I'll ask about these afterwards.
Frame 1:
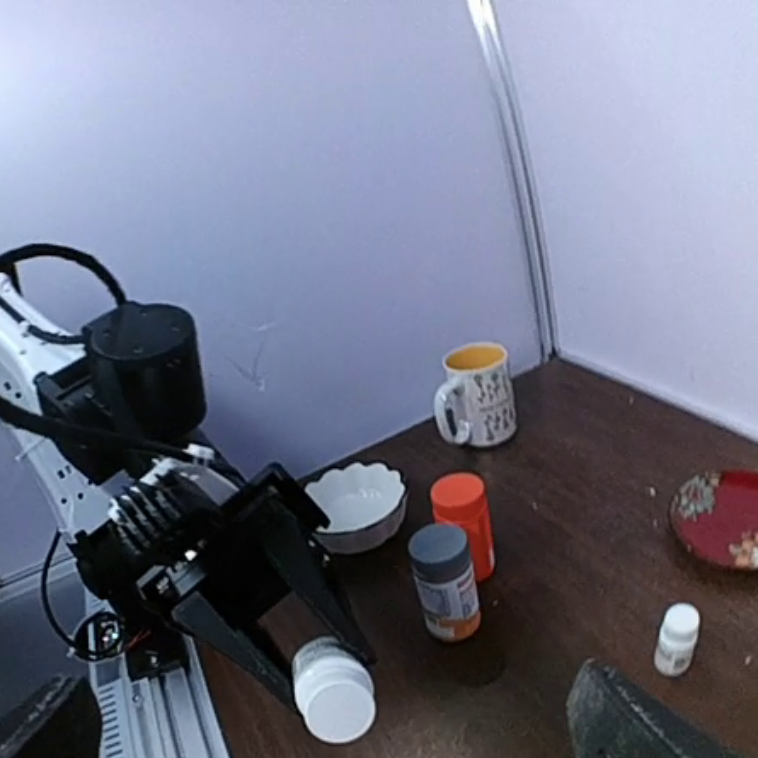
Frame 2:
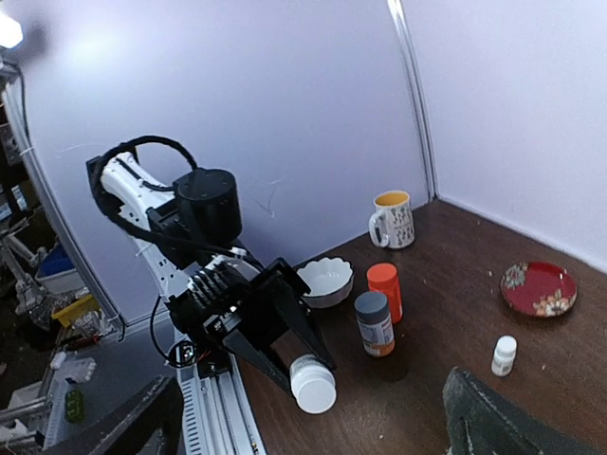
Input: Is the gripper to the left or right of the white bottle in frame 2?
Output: left
